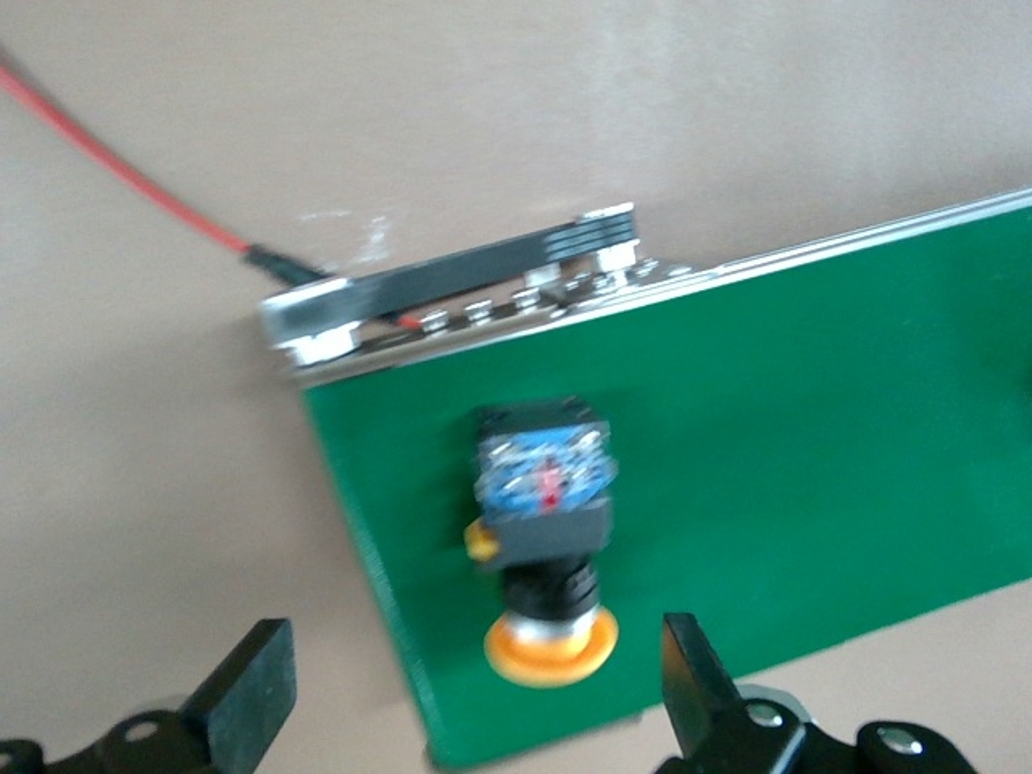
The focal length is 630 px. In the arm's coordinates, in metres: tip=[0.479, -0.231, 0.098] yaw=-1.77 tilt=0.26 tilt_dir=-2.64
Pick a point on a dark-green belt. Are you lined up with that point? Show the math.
Dark-green belt: at (807, 418)
Where the gripper would land: (468, 553)
Offset right in the image ≈ 0.115 m
Offset up in the image ≈ 0.036 m
Image right, in the arm's axes = (cos(yaw), sin(yaw)) = (cos(-1.77), sin(-1.77)) = (-0.198, -0.980)
Image up, in the arm's axes = (-sin(yaw), cos(yaw)) = (0.980, -0.198)
Move = offset right × image right + offset up × image up = 0.115 × (-0.198, -0.980) + 0.036 × (0.980, -0.198) = (0.013, -0.120) m
Target = tip + move = (0.479, -0.231) + (0.013, -0.120) = (0.492, -0.351) m
Length of the move = √(0.013² + (-0.120)²) = 0.121 m
Lined up (within 0.02 m)? 0.121 ≥ 0.02, so no
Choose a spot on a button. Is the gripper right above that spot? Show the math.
Button: at (545, 547)
Where the gripper would land: (468, 553)
Offset right in the image ≈ 0.021 m
Offset up in the image ≈ 0.012 m
Image right, in the arm's axes = (cos(yaw), sin(yaw)) = (cos(-1.77), sin(-1.77)) = (-0.198, -0.980)
Image up, in the arm's axes = (-sin(yaw), cos(yaw)) = (0.980, -0.198)
Move = offset right × image right + offset up × image up = 0.021 × (-0.198, -0.980) + 0.012 × (0.980, -0.198) = (0.008, -0.023) m
Target = tip + move = (0.479, -0.231) + (0.008, -0.023) = (0.487, -0.254) m
Length of the move = √(0.008² + (-0.023)²) = 0.024 m
Lined up (within 0.02 m)? 0.024 ≥ 0.02, so no
